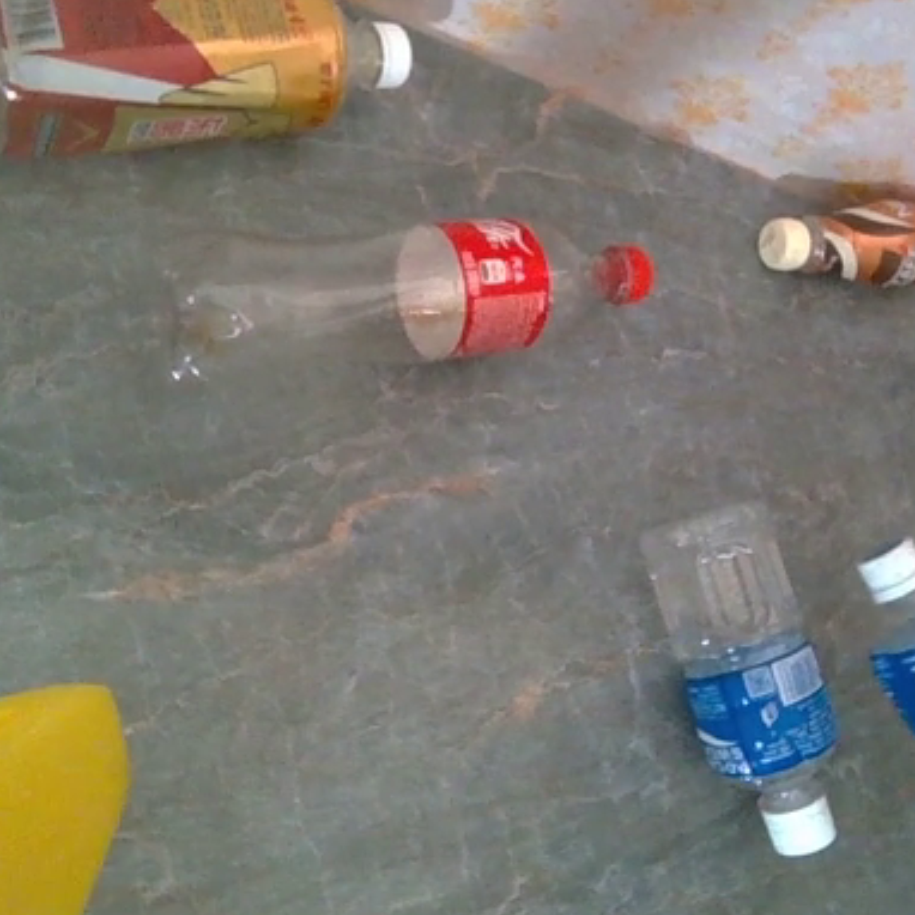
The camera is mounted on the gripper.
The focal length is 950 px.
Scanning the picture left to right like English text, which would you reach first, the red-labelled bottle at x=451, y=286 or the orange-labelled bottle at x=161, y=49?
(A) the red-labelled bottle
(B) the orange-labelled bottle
B
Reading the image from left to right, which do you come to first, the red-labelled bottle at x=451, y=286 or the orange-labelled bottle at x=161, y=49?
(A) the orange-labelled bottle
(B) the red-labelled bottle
A
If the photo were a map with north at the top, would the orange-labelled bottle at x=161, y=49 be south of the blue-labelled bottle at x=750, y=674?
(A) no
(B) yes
A
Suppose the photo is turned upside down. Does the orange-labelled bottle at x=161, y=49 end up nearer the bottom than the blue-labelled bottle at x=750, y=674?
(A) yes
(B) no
A
